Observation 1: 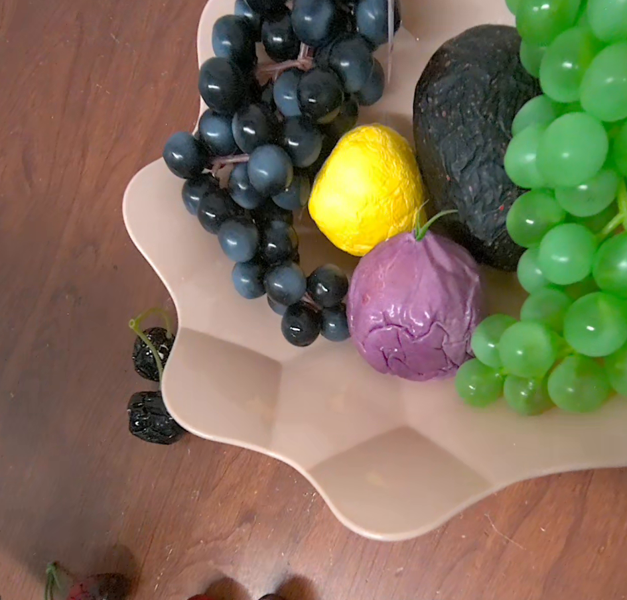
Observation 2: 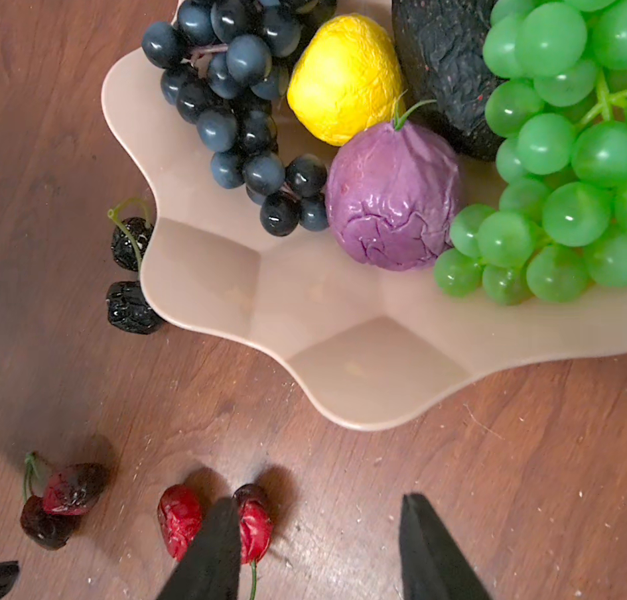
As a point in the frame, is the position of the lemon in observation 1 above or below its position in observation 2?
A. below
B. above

A.

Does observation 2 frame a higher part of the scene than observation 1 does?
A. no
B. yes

A.

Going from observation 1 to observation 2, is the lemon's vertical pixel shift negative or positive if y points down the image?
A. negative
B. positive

A.

